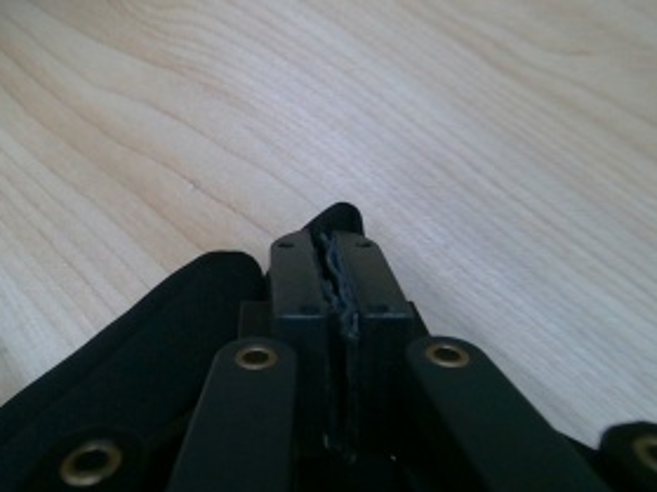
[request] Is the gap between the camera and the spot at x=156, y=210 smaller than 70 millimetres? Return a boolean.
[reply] False
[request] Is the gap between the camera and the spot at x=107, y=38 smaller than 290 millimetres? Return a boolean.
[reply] True
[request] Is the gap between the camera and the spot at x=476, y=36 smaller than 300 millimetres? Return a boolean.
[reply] True
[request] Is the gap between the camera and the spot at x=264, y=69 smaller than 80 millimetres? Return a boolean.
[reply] False
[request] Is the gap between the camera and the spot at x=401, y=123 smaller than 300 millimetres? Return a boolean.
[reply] True
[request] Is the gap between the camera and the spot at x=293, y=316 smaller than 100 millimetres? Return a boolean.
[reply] True
